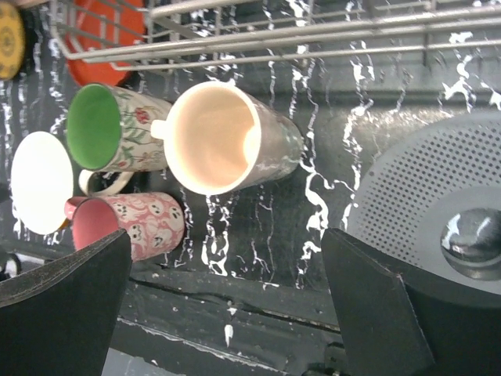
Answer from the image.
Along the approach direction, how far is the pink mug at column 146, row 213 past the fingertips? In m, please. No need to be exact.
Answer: 0.16 metres.
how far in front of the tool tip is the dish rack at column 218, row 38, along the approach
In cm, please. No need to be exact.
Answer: 17 centimetres.
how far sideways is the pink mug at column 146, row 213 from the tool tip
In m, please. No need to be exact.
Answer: 0.10 metres left.
